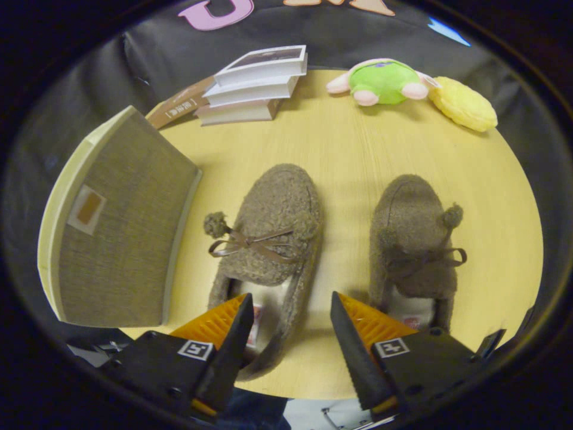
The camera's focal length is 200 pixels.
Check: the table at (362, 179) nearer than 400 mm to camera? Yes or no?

yes

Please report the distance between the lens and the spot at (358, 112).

293 mm

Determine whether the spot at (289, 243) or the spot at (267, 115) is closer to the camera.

the spot at (289, 243)

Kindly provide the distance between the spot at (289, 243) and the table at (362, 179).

147 mm

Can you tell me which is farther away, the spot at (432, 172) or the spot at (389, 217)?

the spot at (432, 172)

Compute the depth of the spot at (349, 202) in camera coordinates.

221 mm

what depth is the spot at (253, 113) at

306 mm

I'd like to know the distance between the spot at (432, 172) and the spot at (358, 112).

180 mm

